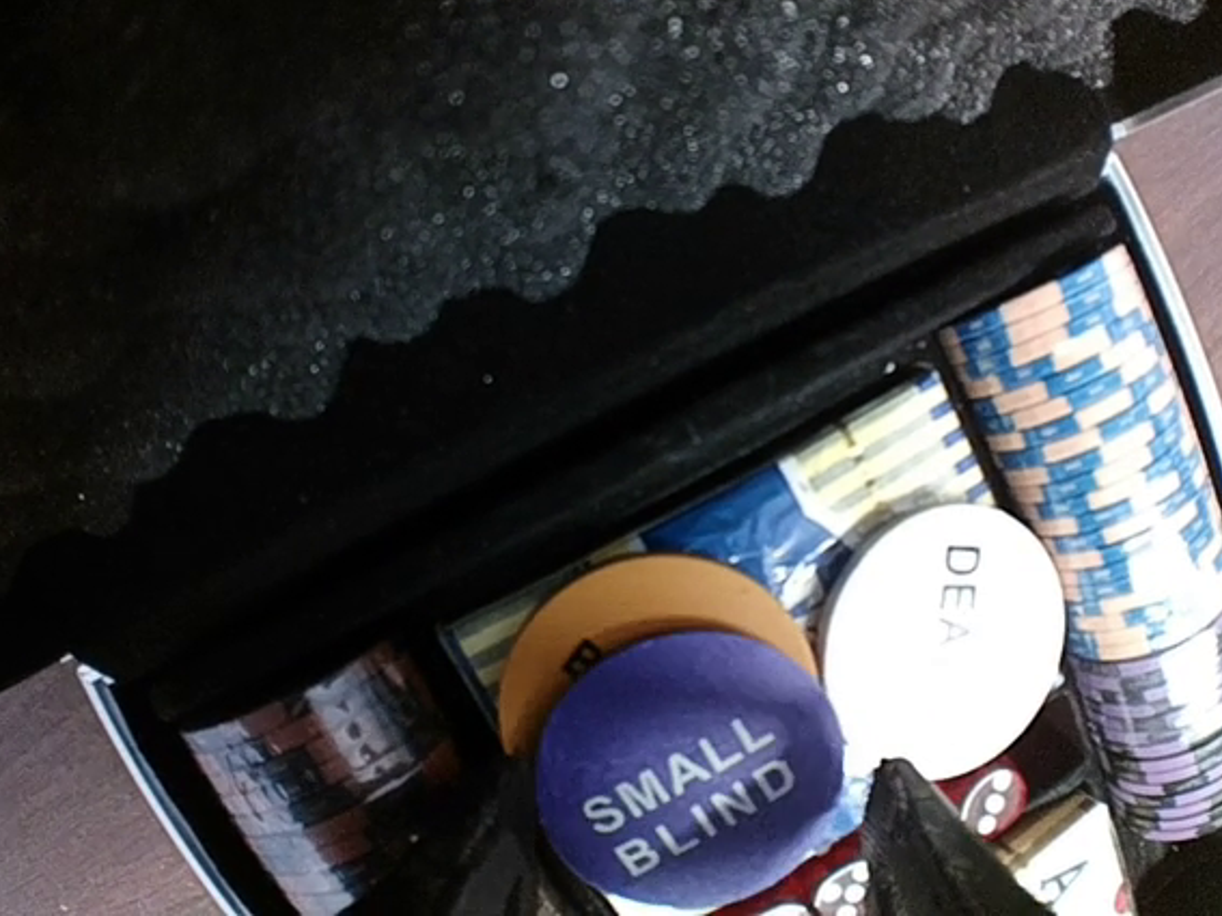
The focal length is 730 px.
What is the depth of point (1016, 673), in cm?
11.5
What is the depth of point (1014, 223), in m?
0.11
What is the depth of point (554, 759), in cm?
9.3
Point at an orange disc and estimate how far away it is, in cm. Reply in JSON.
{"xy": [632, 626], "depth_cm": 9.9}
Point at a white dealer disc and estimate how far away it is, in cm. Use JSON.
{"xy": [942, 636], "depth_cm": 11.1}
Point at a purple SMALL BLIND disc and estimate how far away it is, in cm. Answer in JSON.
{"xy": [692, 789], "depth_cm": 9.4}
